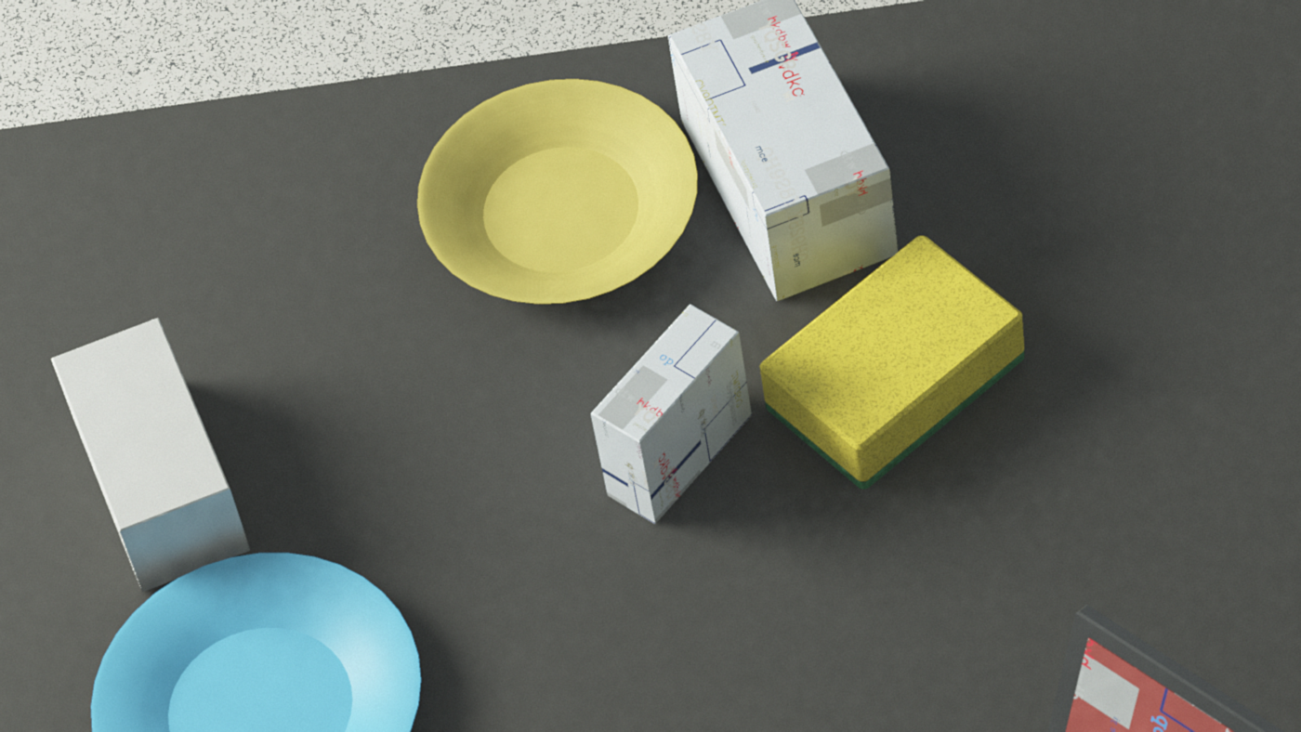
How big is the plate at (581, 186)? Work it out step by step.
Real size ~ 14.5 cm
Edge pixels: (419, 216), (694, 166)
Size in the image = sqrt((694 - 419)**2 + (216 - 166)**2) = 280 px
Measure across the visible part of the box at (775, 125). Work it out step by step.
Real size ~ 14.9 cm
Edge pixels: (718, 17), (852, 271)
Size in the image = sqrt((852 - 718)**2 + (271 - 17)**2) = 287 px
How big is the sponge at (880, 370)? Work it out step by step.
Real size ~ 12.1 cm
Edge pixels: (800, 437), (985, 284)
Size in the image = sqrt((985 - 800)**2 + (437 - 284)**2) = 240 px
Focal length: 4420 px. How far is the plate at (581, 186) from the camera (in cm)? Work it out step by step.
Distance = focal length * real size / size in the image = 4420 * 14.5 / 280 = 228.9 cm
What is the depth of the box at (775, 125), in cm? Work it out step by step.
Distance = focal length * real size / size in the image = 4420 * 14.9 / 287 = 229.5 cm
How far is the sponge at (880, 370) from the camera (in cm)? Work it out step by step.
Distance = focal length * real size / size in the image = 4420 * 12.1 / 240 = 222.8 cm
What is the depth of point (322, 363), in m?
2.27
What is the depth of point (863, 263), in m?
2.27
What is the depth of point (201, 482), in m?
2.17
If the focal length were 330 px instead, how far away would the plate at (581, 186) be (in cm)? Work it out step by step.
Distance = focal length * real size / size in the image = 330 * 14.5 / 280 = 17.1 cm
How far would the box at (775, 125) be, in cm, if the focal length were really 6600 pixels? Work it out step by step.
Distance = focal length * real size / size in the image = 6600 * 14.9 / 287 = 342.6 cm
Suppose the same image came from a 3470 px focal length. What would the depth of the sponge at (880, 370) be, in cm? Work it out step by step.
Distance = focal length * real size / size in the image = 3470 * 12.1 / 240 = 174.9 cm
